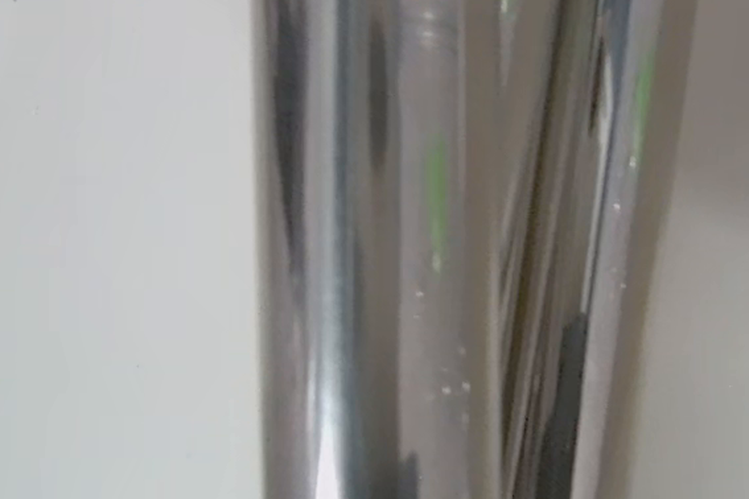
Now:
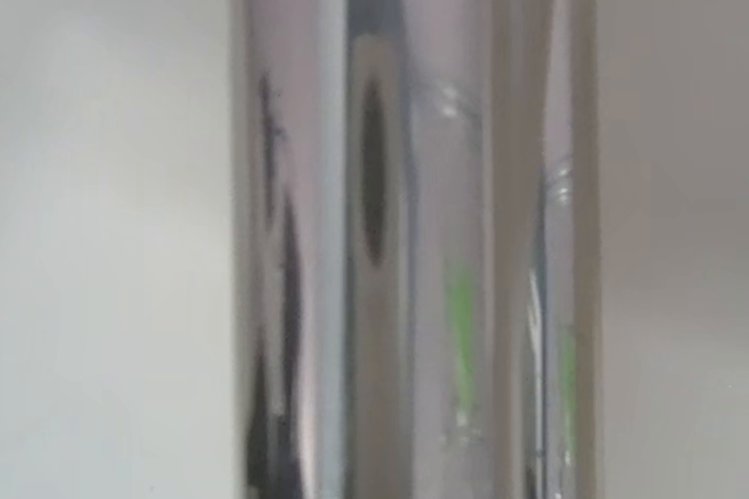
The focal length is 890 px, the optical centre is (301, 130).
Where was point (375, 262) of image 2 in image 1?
moved
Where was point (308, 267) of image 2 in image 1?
moved
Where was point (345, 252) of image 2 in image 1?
moved
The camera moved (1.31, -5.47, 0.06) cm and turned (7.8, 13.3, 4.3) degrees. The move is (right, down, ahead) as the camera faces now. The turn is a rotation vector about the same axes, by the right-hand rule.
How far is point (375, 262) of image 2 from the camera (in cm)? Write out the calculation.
In image 1: it moved, so can't triangulate
Depth by eye ≈ 6.6 cm
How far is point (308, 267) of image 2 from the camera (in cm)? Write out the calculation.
In image 1: it moved, so can't triangulate
Depth by eye ≈ 6.6 cm
